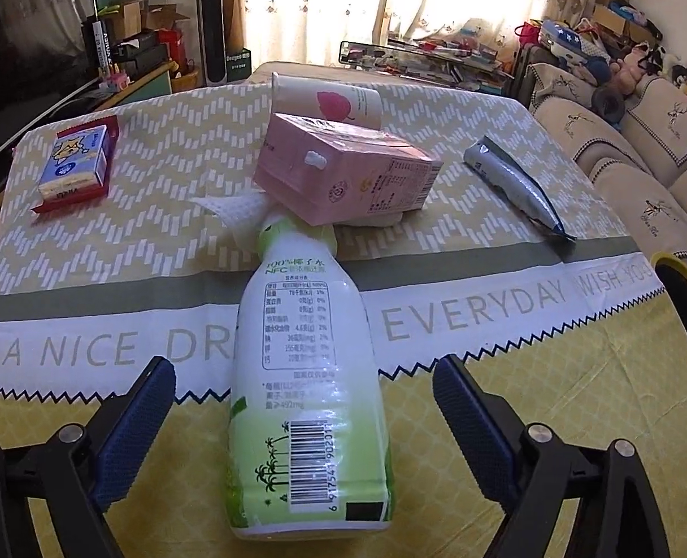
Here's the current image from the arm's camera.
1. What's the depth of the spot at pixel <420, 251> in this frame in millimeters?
around 212mm
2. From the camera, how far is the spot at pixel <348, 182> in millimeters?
around 148mm
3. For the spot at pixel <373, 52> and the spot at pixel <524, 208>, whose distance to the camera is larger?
the spot at pixel <373, 52>
